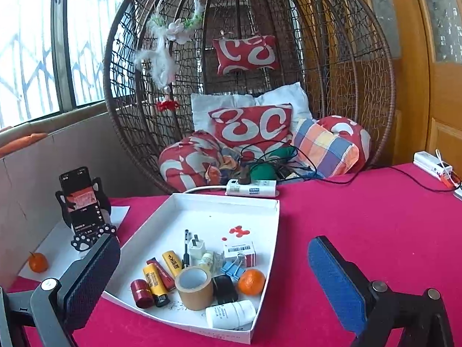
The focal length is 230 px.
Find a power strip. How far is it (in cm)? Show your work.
Position in the image: (251, 187)
Opposite edges: (225, 188), (276, 189)
Size in pixels = √((276 - 225)² + (189 - 188)²) = 51 px
Real size ≈ 12.6 cm
Distance from the camera = focal length · real size / size in pixels = 230 · 12.6 / 51 = 56.8 cm
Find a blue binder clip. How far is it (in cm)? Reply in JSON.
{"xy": [230, 266], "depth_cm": 32.7}
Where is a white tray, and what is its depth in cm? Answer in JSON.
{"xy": [253, 207], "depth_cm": 48.2}
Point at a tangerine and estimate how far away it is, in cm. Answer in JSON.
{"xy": [250, 282], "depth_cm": 28.9}
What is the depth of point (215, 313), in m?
0.240
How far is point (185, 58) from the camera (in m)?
0.992
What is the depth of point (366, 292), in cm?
6.1
